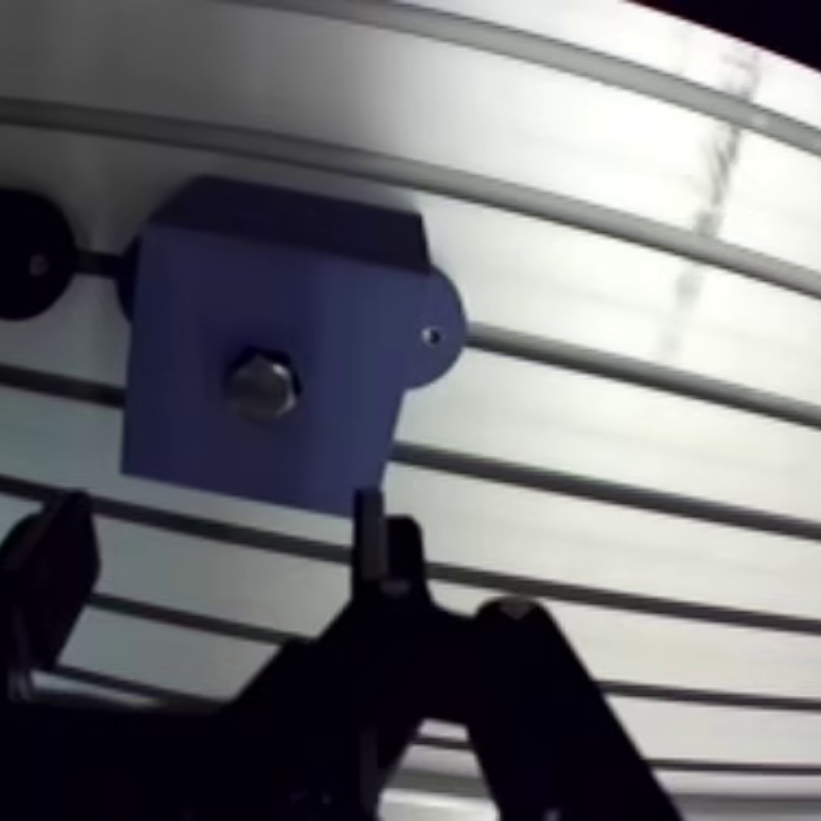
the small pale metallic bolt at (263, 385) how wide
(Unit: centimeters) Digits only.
2

